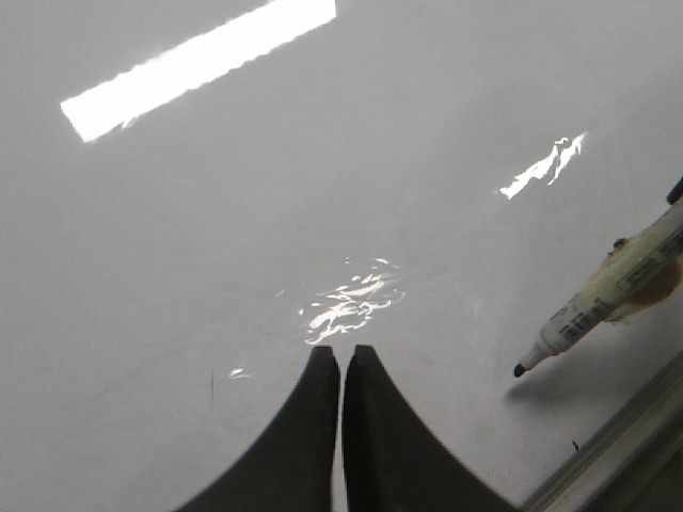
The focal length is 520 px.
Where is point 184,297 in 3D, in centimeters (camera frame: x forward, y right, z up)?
(24.6, -7.4, -2.9)

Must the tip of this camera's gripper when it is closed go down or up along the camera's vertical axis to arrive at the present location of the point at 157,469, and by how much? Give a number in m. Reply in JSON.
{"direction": "down", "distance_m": 0.067}

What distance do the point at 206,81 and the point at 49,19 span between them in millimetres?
83

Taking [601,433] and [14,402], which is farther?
[601,433]

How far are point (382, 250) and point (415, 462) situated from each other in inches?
7.89

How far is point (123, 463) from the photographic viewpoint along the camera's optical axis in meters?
0.22

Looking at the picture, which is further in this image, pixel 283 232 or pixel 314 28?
pixel 314 28

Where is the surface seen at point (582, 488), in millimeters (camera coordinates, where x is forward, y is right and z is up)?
(256, 116, -122)

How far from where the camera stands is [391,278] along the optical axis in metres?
0.27

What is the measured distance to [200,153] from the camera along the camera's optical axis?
26.5 centimetres

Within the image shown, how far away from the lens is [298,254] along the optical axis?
26.1 centimetres

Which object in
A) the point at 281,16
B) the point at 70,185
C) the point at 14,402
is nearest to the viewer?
the point at 14,402

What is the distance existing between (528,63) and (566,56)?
0.03 m

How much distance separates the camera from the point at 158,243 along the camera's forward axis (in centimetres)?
25.0

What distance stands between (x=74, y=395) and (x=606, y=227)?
0.28 meters

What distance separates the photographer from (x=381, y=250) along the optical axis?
270mm

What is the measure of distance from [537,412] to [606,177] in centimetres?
14.2

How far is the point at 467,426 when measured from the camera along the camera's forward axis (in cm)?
25.6

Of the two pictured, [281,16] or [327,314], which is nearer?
[327,314]

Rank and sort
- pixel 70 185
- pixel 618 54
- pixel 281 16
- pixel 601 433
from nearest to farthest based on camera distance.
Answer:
pixel 70 185 < pixel 601 433 < pixel 281 16 < pixel 618 54

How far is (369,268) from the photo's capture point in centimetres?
26.6

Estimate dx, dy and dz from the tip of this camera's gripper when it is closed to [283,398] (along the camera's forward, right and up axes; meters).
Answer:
(0.125, -0.026, -0.042)

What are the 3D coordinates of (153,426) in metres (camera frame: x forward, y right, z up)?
(0.229, -0.081, -0.083)

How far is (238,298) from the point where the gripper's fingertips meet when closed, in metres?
0.14

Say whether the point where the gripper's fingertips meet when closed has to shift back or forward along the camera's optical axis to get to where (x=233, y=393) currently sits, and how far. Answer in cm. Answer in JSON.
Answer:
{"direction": "forward", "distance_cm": 12.2}

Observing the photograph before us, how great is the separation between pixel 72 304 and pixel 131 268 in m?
0.03

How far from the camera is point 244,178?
266 mm
